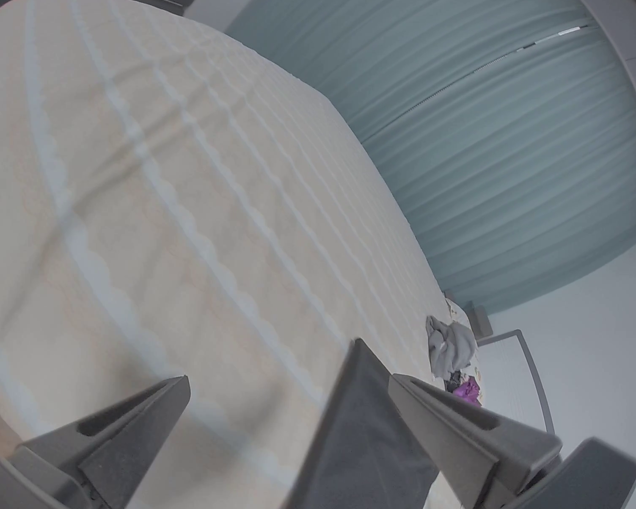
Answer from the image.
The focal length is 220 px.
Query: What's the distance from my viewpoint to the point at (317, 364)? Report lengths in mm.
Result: 197
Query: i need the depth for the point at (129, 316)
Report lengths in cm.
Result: 9.2
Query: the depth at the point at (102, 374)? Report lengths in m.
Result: 0.068
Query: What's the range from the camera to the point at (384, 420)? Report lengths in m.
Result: 0.225
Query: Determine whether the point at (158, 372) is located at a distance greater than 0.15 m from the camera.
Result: Nope.
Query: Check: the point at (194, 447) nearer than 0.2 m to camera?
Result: Yep.
